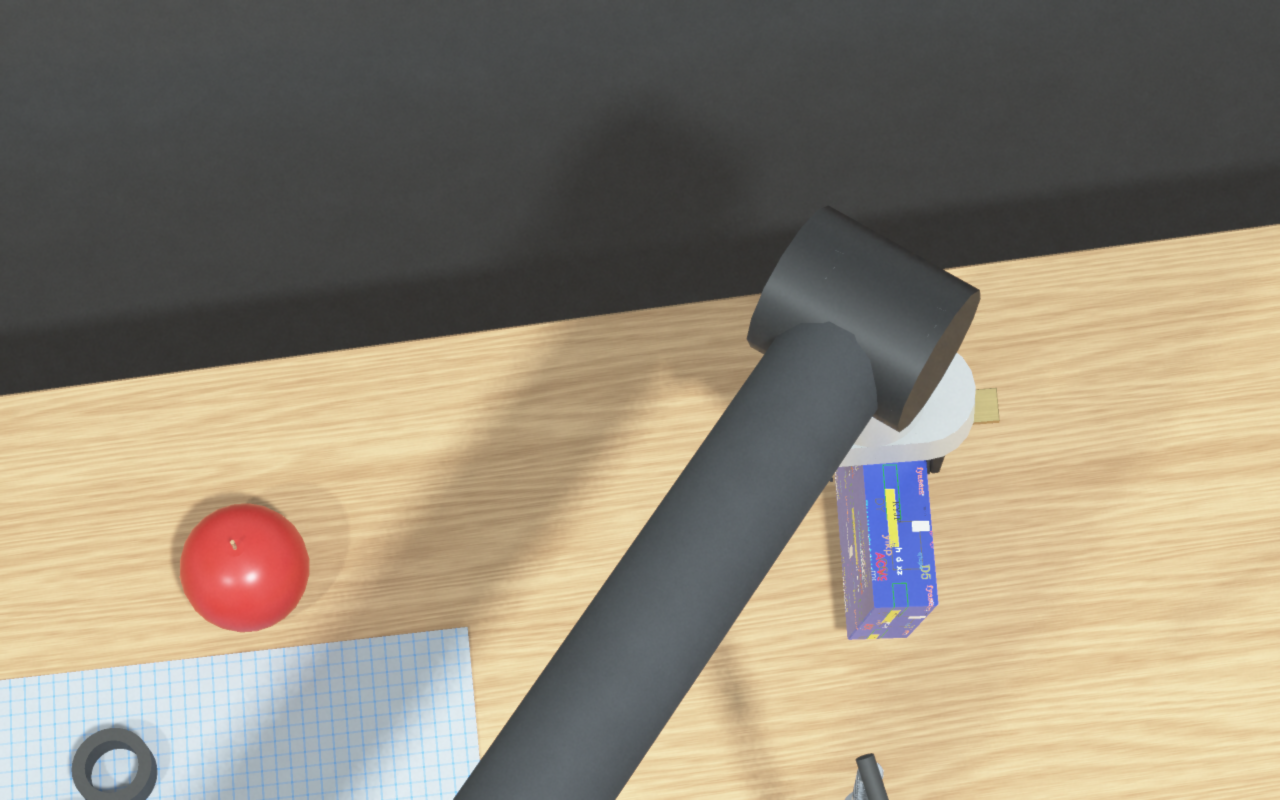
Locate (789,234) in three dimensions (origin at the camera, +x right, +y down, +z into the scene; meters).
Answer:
(0.121, -0.134, 2.114)

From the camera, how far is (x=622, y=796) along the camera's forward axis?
156.8cm

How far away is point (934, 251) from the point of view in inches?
85.88

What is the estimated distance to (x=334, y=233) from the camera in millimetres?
2003

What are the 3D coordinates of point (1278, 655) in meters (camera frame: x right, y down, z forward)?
(0.389, 0.156, 1.593)

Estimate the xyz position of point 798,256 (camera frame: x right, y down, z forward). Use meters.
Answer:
(0.073, -0.066, 1.209)

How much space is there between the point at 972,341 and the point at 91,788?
61.5 cm

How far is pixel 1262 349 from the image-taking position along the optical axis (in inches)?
65.84

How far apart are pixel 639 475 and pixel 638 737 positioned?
531mm

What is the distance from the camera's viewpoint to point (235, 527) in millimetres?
1565

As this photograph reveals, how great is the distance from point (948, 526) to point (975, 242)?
1.940 ft

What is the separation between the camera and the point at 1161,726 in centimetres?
157.8

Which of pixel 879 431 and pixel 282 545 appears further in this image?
pixel 282 545

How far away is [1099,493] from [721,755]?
291 mm

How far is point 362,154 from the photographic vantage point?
1.897 m

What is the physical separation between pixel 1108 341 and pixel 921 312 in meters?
0.510

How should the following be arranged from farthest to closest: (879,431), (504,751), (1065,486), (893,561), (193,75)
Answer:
1. (193,75)
2. (1065,486)
3. (893,561)
4. (879,431)
5. (504,751)

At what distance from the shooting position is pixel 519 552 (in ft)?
5.346

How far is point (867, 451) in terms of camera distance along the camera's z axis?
136.4cm

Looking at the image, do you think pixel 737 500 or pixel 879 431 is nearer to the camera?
pixel 737 500

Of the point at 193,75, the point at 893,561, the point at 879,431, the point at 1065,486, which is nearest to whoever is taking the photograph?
the point at 879,431

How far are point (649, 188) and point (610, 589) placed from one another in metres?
0.891

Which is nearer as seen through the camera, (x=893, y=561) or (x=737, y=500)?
(x=737, y=500)
